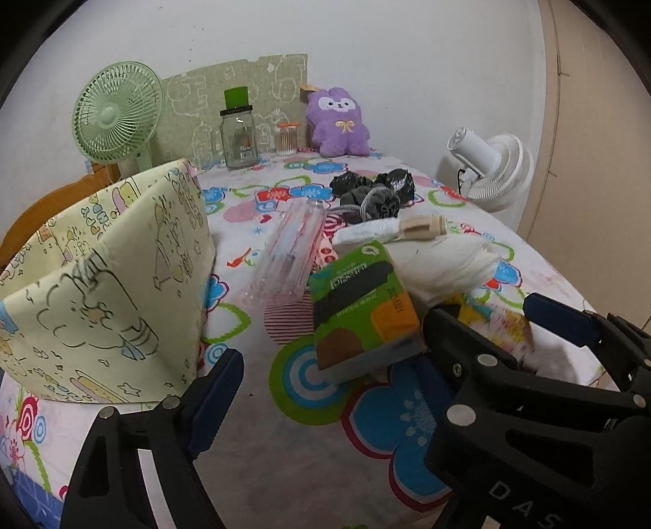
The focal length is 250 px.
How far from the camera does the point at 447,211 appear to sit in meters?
0.289

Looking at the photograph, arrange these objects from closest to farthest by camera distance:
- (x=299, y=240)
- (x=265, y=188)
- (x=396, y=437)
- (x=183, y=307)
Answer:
(x=396, y=437), (x=183, y=307), (x=299, y=240), (x=265, y=188)

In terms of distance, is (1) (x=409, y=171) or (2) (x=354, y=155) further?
(2) (x=354, y=155)

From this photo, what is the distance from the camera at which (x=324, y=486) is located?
0.086 meters

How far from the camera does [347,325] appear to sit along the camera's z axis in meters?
0.121

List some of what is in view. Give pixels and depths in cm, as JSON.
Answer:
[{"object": "green pack", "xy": [362, 313], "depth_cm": 11.9}]

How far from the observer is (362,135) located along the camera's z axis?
19.87 inches

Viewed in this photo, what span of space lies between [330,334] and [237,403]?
0.064 meters

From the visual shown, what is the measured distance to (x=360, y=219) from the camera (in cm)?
25.0

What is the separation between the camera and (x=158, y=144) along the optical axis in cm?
47.9

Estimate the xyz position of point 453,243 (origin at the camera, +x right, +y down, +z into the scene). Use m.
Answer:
(0.083, -0.027, 0.151)

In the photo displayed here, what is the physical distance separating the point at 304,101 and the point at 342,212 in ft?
1.639

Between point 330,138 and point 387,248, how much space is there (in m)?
0.435

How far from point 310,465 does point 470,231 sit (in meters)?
0.275

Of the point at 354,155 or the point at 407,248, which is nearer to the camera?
the point at 407,248

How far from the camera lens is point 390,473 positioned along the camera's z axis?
0.089m

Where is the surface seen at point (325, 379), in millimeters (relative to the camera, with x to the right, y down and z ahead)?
(-1, 51, 128)

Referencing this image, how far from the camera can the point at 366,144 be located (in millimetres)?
520
